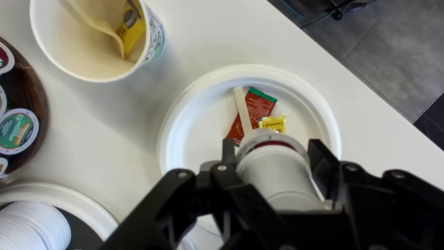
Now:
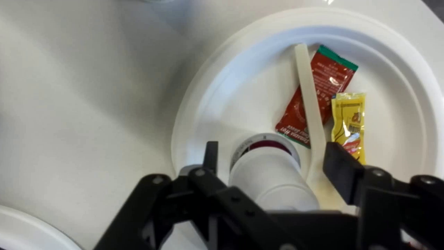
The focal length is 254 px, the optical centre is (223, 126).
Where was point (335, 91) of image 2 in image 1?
[262, 116]
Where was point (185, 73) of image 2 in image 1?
[164, 105]
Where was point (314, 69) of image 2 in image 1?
[247, 102]
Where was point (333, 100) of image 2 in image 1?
[260, 122]
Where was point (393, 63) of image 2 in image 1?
[299, 98]
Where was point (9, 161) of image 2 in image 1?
[62, 159]
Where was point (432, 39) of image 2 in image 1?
[333, 79]
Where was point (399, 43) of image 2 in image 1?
[301, 87]
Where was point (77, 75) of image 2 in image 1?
[98, 108]
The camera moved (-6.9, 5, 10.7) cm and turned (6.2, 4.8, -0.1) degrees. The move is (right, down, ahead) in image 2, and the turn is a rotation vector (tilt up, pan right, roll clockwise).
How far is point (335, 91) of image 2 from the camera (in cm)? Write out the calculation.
Match in image 1: (262, 116)
Lens distortion: small
Corrected for the turn = (262, 116) rotated by (-6.2, -4.8, 0.1) degrees = (240, 144)
Shift in x = 240 - 335 = -95 px
Pixels from centre = 240 - 223 = 17 px
Depth = (focal length · move right - pixels from centre · move ahead) / shift = (254 · (-6.9) - 17 · 10.7) / (-95) = (-1752.6 - 181.9) / (-95) = -1934.5 / (-95) = 20.4 cm
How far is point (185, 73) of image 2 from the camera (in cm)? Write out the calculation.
Match in image 1: (164, 105)
Lens distortion: small
Corrected for the turn = (164, 105) rotated by (-6.2, -4.8, 0.1) degrees = (141, 132)
Shift in y = 132 - 73 = 59 px
Pixels from centre = 132 - 126 = 6 px
Depth = (focal length · move down - pixels from centre · move ahead) / shift = (254 · 5 - 6 · 10.7) / 59 = (1270 - 64.2) / 59 = 1205.8 / 59 = 20.4 cm
